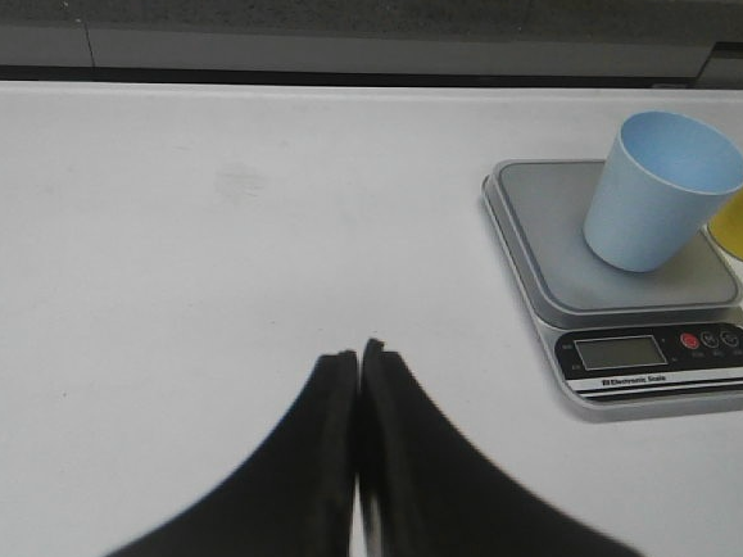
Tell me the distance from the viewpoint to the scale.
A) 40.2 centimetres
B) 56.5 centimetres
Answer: A)
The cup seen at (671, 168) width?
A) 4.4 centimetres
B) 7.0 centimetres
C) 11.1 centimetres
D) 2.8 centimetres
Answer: B)
